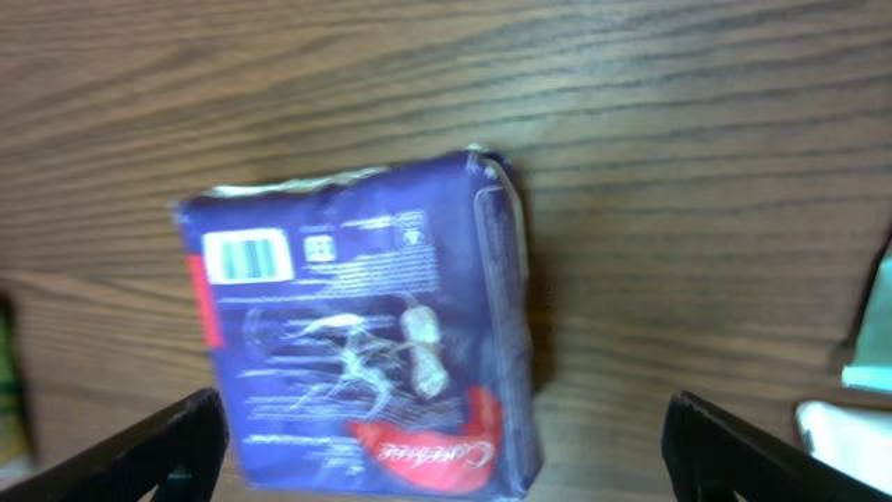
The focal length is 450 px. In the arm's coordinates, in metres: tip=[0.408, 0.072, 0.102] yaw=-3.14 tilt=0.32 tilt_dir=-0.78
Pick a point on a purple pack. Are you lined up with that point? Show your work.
Purple pack: pixel (357, 265)
Where the gripper would land: (480, 321)
Gap right in the image ≈ -0.041 m
Gap up in the image ≈ 0.018 m
Image right, in the arm's axes = (cos(yaw), sin(yaw)) = (cos(-3.14), sin(-3.14)) = (-1.000, -0.002)
Image up, in the arm's axes = (-sin(yaw), cos(yaw)) = (0.002, -1.000)
Move = gap right × image right + gap up × image up = -0.041 × (-1.000, -0.002) + 0.018 × (0.002, -1.000) = (0.041, -0.018) m
Goal = tip + move = (0.408, 0.072) + (0.041, -0.018) = (0.449, 0.054) m
Distance to move = √(0.041² + (-0.018)²) = 0.045 m
Lined up (within 0.02 m)? 0.045 ≥ 0.02, so no
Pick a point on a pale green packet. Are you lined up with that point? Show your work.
Pale green packet: pixel (869, 370)
Where the gripper would land: (480, 321)
Gap right in the image ≈ 0.139 m
Gap up in the image ≈ -0.023 m
Image right, in the arm's axes = (cos(yaw), sin(yaw)) = (cos(-3.14), sin(-3.14)) = (-1.000, -0.002)
Image up, in the arm's axes = (-sin(yaw), cos(yaw)) = (0.002, -1.000)
Move = gap right × image right + gap up × image up = 0.139 × (-1.000, -0.002) + (-0.023) × (0.002, -1.000) = (-0.139, 0.023) m
Goal = tip + move = (0.408, 0.072) + (-0.139, 0.023) = (0.269, 0.095) m
Distance to move = √((-0.139)² + 0.023²) = 0.141 m
Lined up (within 0.02 m)? 0.141 ≥ 0.02, so no
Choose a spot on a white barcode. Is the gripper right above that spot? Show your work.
White barcode: pixel (245, 253)
Where the gripper would land: (480, 321)
Gap right in the image ≈ -0.084 m
Gap up in the image ≈ 0.019 m
Image right, in the arm's axes = (cos(yaw), sin(yaw)) = (cos(-3.14), sin(-3.14)) = (-1.000, -0.002)
Image up, in the arm's axes = (-sin(yaw), cos(yaw)) = (0.002, -1.000)
Move = gap right × image right + gap up × image up = -0.084 × (-1.000, -0.002) + 0.019 × (0.002, -1.000) = (0.084, -0.019) m
Goal = tip + move = (0.408, 0.072) + (0.084, -0.019) = (0.492, 0.053) m
Distance to move = √(0.084² + (-0.019)²) = 0.086 m
Lined up (within 0.02 m)? 0.086 ≥ 0.02, so no
